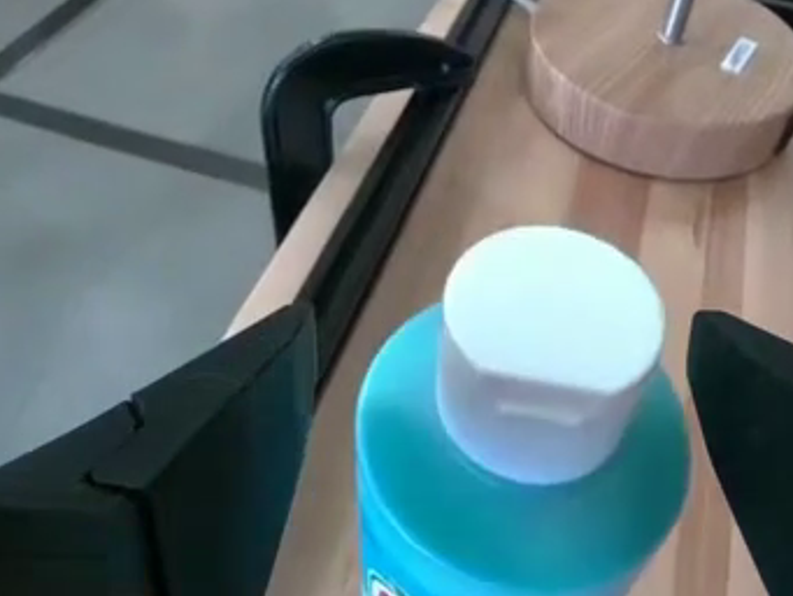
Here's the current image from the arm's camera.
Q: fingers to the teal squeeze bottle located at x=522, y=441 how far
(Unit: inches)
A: Something like 0.7in.
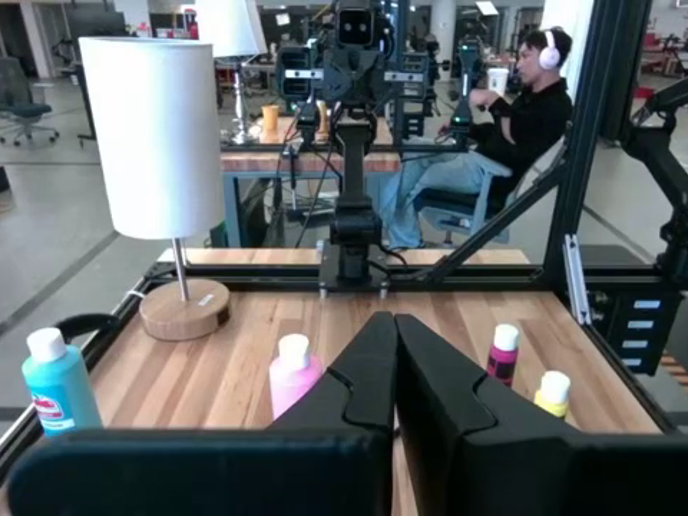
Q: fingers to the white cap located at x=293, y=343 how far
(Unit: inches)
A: Something like 12.8in.
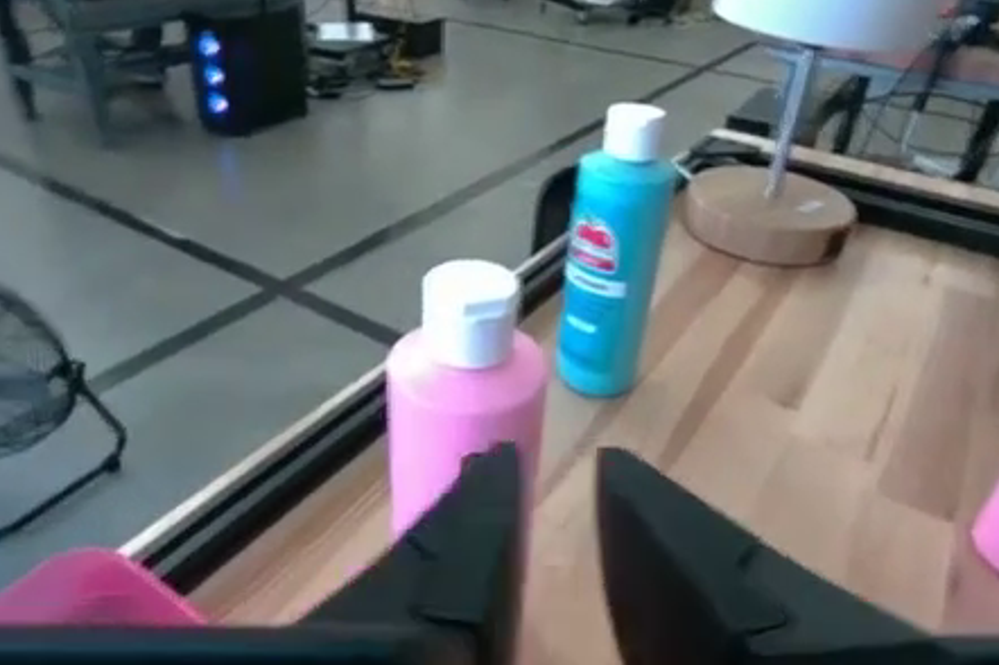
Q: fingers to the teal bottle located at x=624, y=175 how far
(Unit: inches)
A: Something like 11.1in.
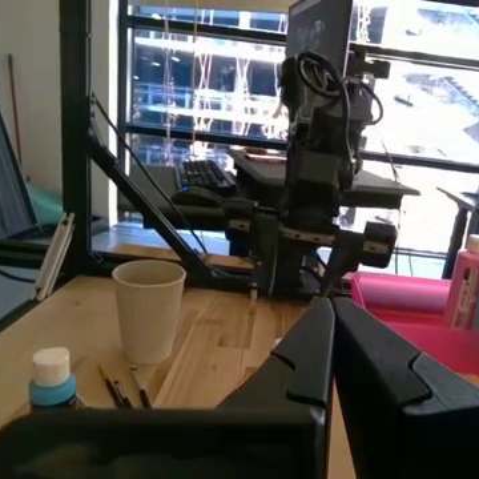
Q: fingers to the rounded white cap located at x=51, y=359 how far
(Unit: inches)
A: Something like 12.4in.
